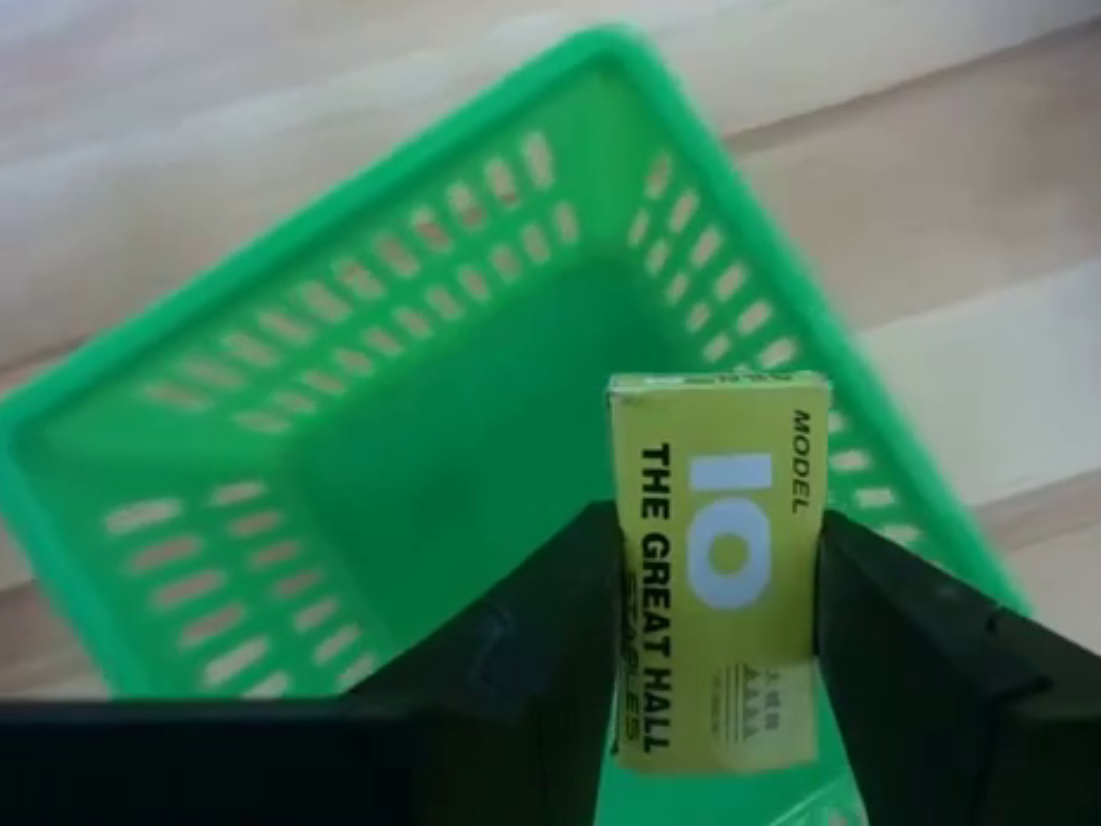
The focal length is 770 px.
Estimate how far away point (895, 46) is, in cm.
17.7
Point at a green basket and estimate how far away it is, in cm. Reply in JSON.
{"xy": [288, 466], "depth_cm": 16.2}
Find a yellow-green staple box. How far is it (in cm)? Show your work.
Position in the image: (715, 433)
Opposite edges: (720, 376), (720, 770)
Apparent size = 770 - 376 = 394 px
Real size ~ 5.0 cm
Distance = focal length * real size / apparent size = 770 * 5.0 / 394 = 9.8 cm
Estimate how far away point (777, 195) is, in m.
0.174
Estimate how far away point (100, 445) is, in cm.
11.9
